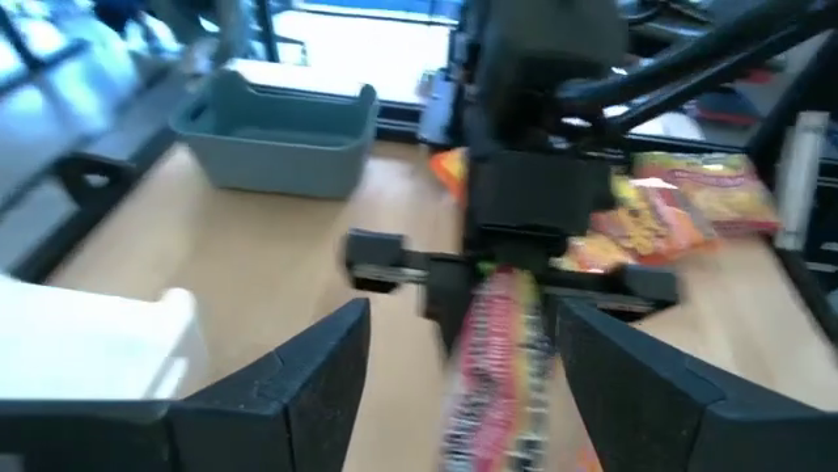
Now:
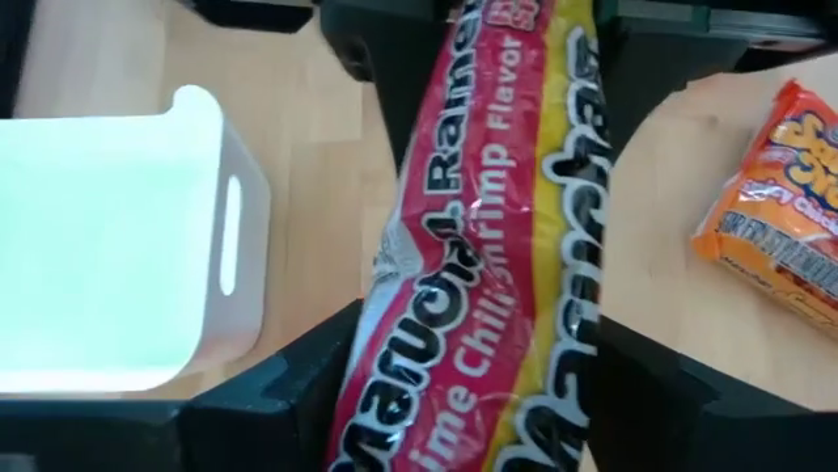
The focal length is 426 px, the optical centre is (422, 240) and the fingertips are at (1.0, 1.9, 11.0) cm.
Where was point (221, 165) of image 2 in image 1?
[177, 346]
